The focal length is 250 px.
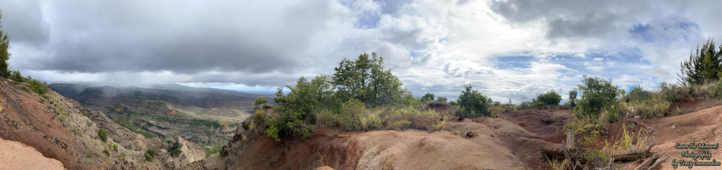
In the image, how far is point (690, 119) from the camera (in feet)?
23.6

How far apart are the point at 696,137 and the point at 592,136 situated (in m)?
2.30

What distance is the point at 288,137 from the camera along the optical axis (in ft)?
46.1

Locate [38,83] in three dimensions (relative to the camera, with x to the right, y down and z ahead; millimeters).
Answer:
(-20138, -88, 15398)

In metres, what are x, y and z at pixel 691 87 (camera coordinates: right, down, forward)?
(14.43, 0.12, 10.77)

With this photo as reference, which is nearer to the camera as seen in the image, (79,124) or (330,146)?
(330,146)

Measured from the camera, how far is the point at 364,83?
72.8ft

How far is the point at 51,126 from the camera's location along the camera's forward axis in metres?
11.5

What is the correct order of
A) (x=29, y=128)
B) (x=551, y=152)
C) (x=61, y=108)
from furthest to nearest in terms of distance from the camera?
(x=61, y=108), (x=29, y=128), (x=551, y=152)

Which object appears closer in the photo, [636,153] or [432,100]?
[636,153]

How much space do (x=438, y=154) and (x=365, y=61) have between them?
615 inches

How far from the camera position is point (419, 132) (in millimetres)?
11414

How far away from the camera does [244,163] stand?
15.6 metres

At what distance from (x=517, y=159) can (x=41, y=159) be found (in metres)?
15.5

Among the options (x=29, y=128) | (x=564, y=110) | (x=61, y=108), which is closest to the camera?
(x=29, y=128)

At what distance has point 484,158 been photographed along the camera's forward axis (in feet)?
22.6

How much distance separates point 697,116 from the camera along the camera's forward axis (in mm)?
7133

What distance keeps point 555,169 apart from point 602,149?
5.13 ft

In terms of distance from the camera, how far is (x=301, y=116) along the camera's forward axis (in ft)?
45.1

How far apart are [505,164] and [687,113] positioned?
8.15 m

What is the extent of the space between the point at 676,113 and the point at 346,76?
18.6 metres

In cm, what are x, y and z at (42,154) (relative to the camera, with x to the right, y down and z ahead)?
(-1154, 253, 894)

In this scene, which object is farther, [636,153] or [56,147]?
[56,147]
